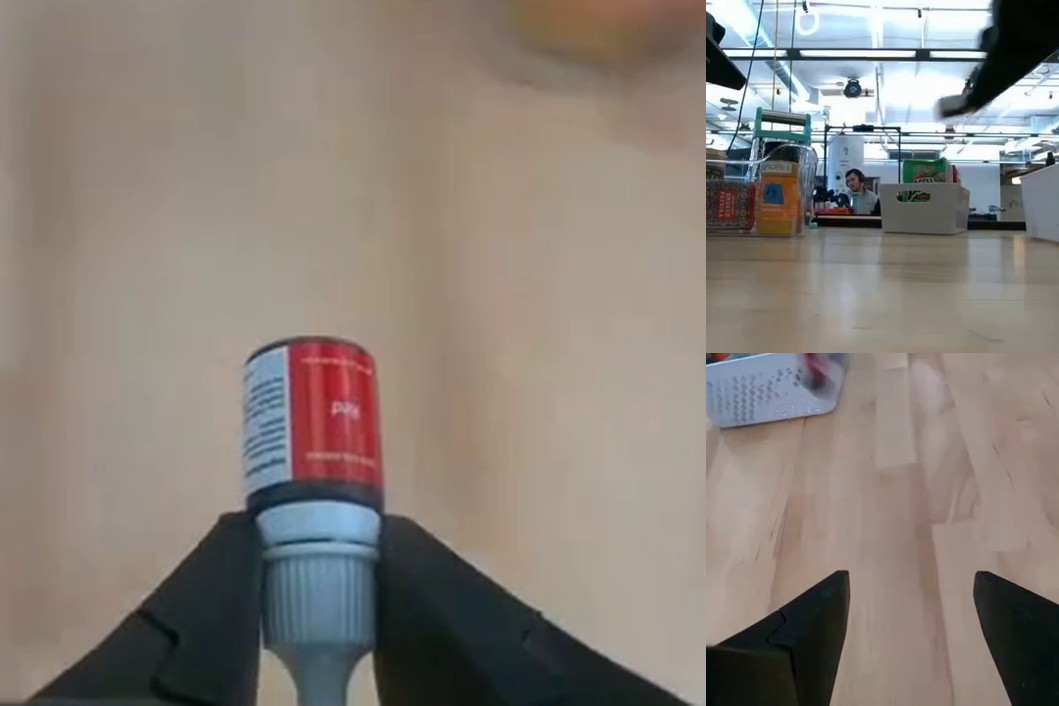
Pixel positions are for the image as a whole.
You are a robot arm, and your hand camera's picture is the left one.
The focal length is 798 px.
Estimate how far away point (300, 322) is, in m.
0.24
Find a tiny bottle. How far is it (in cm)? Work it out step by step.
Location: (314, 430)
Edge pixels: (258, 528), (378, 528)
Apparent span = 378 - 258 = 120 px
Physical span ~ 1.5 cm
Distance from the camera = focal length * physical span / apparent span = 798 * 1.5 / 120 = 10.0 cm
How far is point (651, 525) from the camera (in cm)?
24.2
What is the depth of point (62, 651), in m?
0.21
